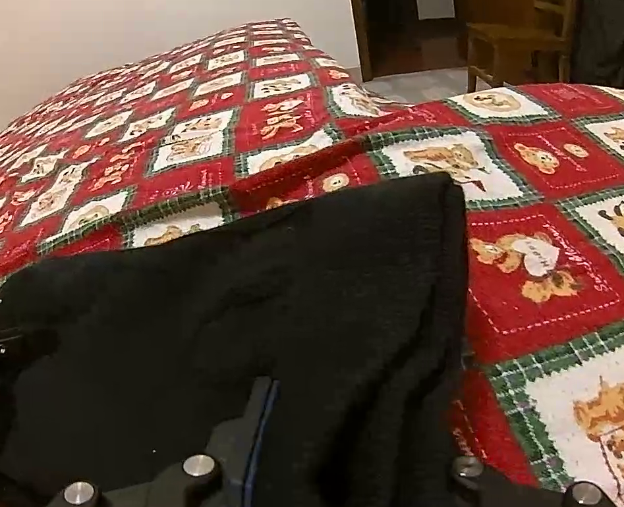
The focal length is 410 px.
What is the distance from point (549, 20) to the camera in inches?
57.15

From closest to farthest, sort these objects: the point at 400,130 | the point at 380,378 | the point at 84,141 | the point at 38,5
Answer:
the point at 380,378, the point at 400,130, the point at 84,141, the point at 38,5

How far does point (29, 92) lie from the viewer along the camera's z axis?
182.2 centimetres

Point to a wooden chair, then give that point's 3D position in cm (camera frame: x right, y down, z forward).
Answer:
[529,35], at (94.3, -98.9, 141.9)

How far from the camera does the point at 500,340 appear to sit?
14.2cm

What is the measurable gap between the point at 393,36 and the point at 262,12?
1.842 metres

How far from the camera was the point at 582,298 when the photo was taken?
0.151 metres

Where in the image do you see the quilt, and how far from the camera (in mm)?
(621, 240), 177 mm

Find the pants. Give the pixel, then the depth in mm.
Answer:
(226,305), 156 mm

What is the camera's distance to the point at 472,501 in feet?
0.211

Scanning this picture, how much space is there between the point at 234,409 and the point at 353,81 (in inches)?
17.89

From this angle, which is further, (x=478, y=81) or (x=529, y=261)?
(x=478, y=81)

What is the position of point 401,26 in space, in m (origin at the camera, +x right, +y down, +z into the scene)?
(0.849, -2.255, 3.466)

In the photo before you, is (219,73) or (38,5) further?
(38,5)

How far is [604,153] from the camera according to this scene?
24.8 cm

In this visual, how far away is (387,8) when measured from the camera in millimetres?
3390

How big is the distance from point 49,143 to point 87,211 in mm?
421

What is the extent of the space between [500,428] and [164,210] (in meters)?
0.258

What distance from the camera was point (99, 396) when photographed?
0.147 metres

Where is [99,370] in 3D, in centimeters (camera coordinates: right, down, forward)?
(-9.5, 5.0, 15.6)
